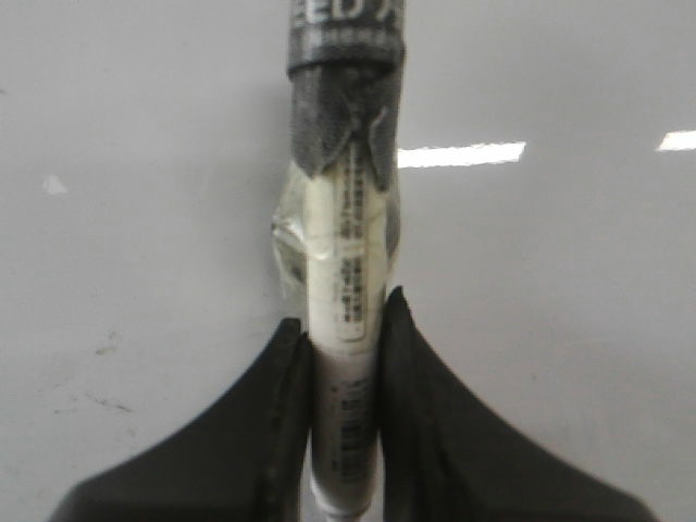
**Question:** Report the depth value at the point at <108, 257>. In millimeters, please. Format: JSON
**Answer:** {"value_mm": 120}

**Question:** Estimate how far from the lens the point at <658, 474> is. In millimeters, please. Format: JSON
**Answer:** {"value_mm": 133}

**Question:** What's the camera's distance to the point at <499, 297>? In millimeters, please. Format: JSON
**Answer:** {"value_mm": 126}

